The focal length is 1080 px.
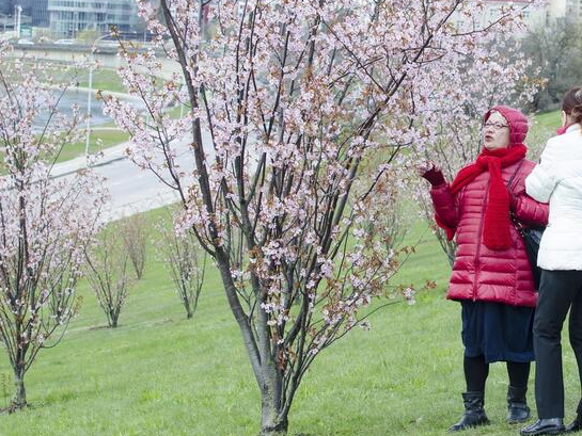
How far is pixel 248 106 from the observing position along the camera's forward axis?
659 centimetres

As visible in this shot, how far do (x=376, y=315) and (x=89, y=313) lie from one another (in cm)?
1142

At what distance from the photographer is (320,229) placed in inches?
265

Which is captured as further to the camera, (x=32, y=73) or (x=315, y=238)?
(x=32, y=73)

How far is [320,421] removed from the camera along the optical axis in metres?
8.06

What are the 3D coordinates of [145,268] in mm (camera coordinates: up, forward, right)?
(-1447, 31121, -4186)

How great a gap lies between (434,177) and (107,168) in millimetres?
49502

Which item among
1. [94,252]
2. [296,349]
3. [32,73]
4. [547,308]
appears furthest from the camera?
[94,252]

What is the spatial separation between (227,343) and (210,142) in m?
7.94

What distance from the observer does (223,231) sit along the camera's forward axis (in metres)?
7.02

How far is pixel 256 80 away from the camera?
689 cm

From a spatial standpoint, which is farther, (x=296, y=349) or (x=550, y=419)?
(x=296, y=349)

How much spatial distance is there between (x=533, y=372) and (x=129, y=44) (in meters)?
4.20

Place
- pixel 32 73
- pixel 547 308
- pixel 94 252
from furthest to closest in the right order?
pixel 94 252
pixel 32 73
pixel 547 308

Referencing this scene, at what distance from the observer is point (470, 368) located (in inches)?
263

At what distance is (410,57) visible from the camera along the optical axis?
255 inches

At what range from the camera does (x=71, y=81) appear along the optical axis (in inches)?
474

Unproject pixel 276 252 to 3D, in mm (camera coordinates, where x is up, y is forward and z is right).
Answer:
(-209, 6586, -91)

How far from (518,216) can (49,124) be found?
25.1ft

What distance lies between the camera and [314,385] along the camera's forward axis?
31.9 feet

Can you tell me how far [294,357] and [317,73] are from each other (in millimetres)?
1813

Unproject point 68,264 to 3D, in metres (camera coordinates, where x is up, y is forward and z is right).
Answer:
(-0.60, 13.82, -2.84)

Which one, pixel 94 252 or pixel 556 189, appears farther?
pixel 94 252
